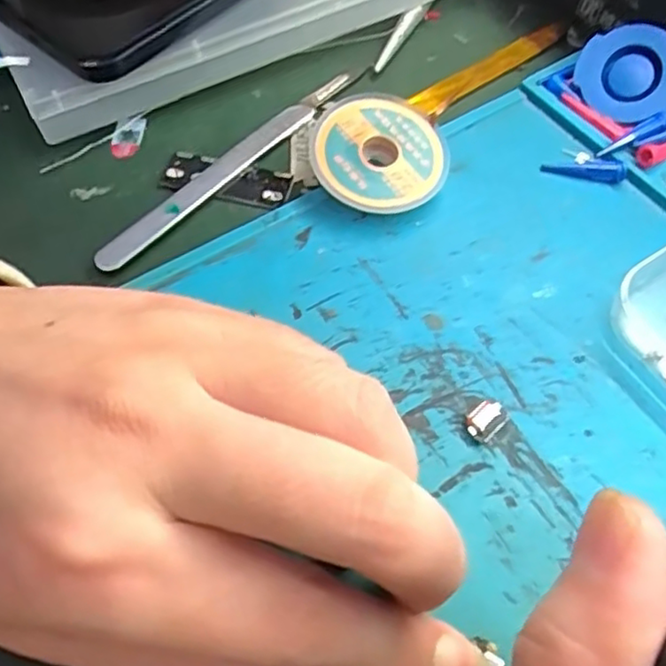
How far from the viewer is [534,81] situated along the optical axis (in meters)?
0.25

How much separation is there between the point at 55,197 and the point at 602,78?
0.20 metres

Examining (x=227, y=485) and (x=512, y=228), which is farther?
(x=512, y=228)

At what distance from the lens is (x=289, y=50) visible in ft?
0.83

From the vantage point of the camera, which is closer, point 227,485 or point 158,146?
point 227,485

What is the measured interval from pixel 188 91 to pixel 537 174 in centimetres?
13.0

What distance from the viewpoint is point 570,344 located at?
0.19 meters

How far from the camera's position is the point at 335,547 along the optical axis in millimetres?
117

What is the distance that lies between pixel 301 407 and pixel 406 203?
0.346 feet

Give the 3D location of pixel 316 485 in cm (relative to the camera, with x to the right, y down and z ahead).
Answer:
(-0.3, 2.6, 11.4)

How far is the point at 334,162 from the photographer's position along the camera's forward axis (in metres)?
0.21

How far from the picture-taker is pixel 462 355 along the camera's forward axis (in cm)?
19.2

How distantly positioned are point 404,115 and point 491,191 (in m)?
0.04

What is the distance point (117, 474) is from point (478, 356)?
0.11 metres

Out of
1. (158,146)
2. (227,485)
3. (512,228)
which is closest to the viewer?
(227,485)

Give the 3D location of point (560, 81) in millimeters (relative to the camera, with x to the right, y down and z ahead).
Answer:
(84, -92, 241)

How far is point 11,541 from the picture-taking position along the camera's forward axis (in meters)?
0.11

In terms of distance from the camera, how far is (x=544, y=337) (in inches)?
7.67

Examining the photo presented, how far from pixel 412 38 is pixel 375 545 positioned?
219 millimetres

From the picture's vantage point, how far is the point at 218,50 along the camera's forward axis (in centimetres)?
23.6

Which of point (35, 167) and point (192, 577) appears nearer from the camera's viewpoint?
point (192, 577)

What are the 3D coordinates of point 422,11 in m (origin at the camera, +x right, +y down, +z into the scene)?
(0.037, -0.132, 0.270)

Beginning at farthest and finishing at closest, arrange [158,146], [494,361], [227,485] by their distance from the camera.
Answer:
1. [158,146]
2. [494,361]
3. [227,485]
